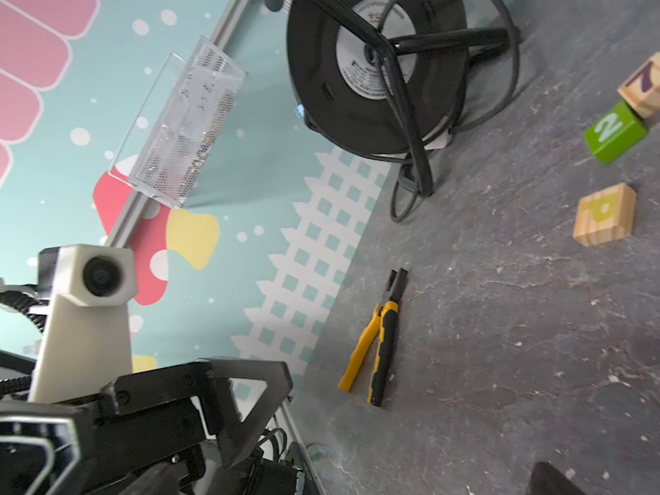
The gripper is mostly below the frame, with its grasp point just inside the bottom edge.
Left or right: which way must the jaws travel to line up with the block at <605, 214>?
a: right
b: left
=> a
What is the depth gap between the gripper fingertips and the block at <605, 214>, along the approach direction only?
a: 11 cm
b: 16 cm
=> b
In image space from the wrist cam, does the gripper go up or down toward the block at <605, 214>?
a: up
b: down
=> a
